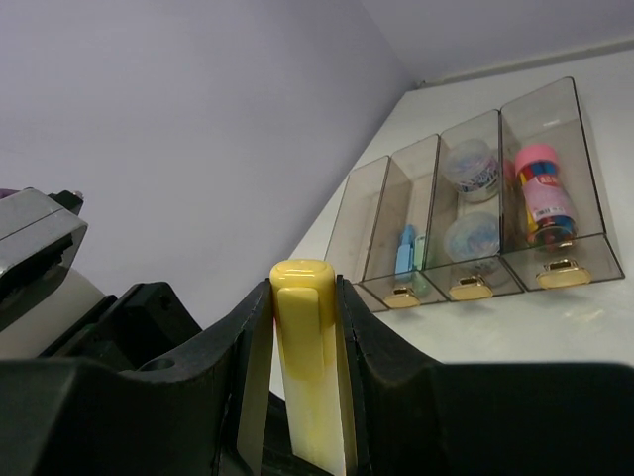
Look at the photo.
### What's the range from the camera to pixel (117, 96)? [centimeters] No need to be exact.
56 cm

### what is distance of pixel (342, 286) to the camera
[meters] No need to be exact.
0.14 m

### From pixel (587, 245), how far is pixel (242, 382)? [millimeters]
314 mm

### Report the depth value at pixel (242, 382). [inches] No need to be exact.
3 in

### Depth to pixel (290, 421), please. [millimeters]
168 mm

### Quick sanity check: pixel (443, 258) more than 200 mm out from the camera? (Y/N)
Y

